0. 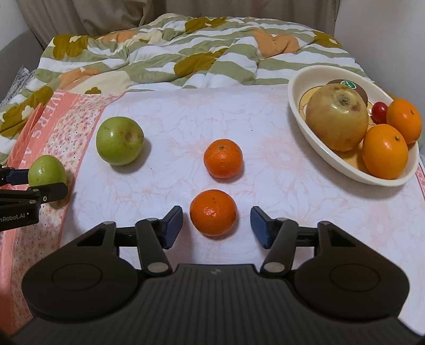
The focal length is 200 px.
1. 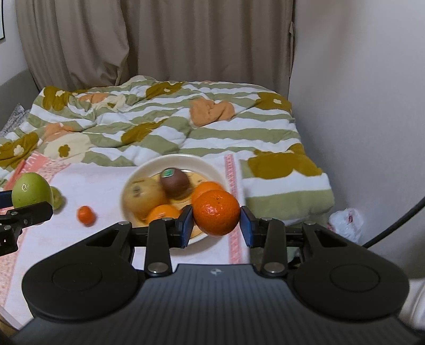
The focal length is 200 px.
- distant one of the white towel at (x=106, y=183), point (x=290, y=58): Point (x=290, y=58).
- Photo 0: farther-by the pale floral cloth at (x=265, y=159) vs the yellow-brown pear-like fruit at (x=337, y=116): 43 mm.
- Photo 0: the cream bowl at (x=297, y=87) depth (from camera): 222 mm.
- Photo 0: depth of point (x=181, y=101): 254 mm.
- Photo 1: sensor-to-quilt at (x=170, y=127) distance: 782 mm.
